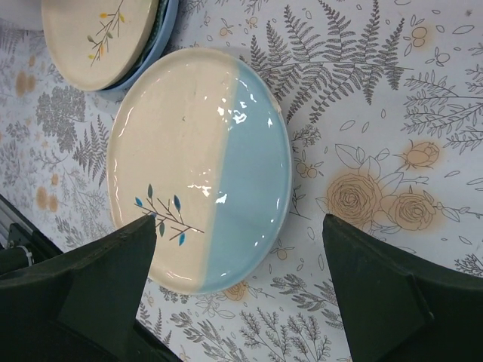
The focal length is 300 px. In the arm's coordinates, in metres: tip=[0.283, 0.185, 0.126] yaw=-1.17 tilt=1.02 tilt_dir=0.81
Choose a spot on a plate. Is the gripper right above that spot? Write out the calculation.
Plate: at (200, 160)
Spot straight below the gripper: (291, 214)
Offset right in the image ≈ -0.081 m
Offset up in the image ≈ 0.042 m
Image right, in the arm's axes = (cos(yaw), sin(yaw)) = (cos(-1.17), sin(-1.17)) = (0.390, -0.921)
Image up, in the arm's axes = (-sin(yaw), cos(yaw)) = (0.921, 0.390)
Move = offset right * image right + offset up * image up = -0.081 * (0.390, -0.921) + 0.042 * (0.921, 0.390) = (0.007, 0.091) m
Target = tip + move = (0.283, 0.185) + (0.007, 0.091) = (0.290, 0.276) m
Length of the move = sqrt(0.007^2 + 0.091^2) = 0.091 m
Lined up (within 0.02 m)? 0.091 >= 0.02, so no
